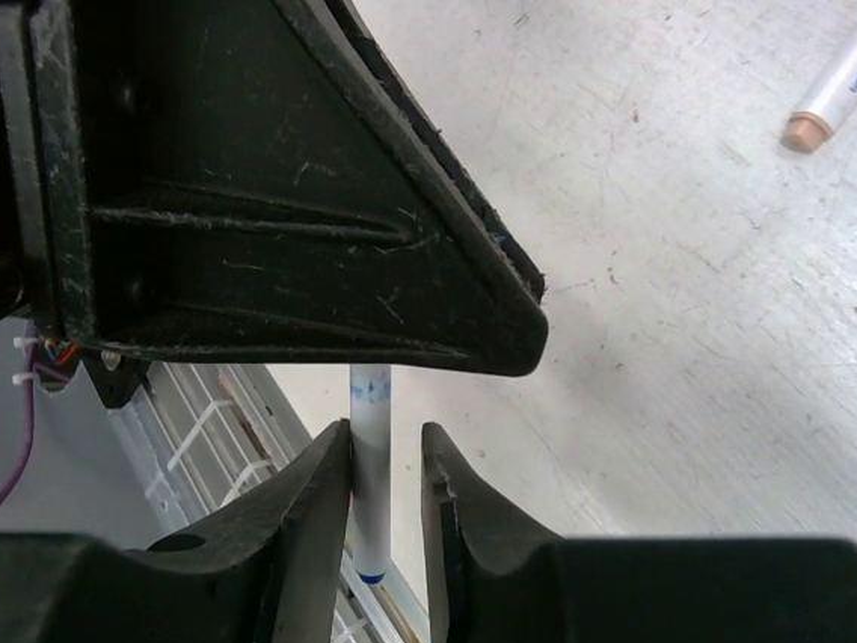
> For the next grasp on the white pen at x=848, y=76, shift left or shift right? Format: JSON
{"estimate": "right"}
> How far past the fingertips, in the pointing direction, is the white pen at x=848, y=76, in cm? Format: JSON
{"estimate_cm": 9.1}
